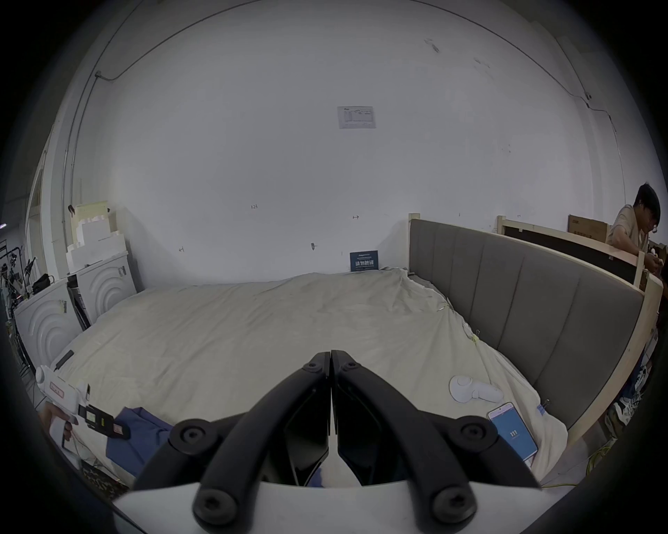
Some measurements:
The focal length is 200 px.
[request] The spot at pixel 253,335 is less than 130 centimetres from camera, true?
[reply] yep
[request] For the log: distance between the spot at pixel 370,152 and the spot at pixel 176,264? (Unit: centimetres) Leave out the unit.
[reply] 157.7
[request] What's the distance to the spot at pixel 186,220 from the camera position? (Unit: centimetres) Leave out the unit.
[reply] 111.2
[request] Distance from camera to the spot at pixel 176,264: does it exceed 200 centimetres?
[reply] nope
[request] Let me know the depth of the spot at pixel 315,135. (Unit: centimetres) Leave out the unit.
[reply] 101.2
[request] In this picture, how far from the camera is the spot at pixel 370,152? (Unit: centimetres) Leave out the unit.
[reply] 105.7
